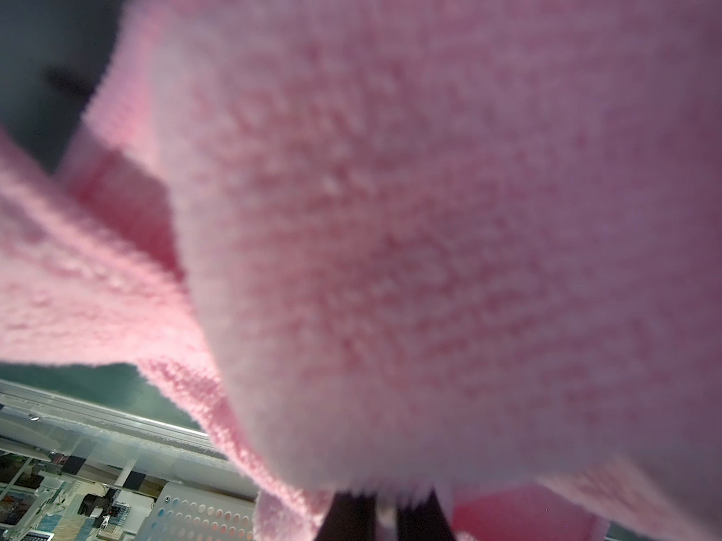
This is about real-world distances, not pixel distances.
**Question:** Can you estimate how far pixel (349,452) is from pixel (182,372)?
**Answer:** ~5 centimetres

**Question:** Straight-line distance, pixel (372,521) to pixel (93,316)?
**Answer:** approx 7 centimetres

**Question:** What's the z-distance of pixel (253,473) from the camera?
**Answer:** That's 9 centimetres.

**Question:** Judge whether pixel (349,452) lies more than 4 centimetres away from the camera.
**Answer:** yes

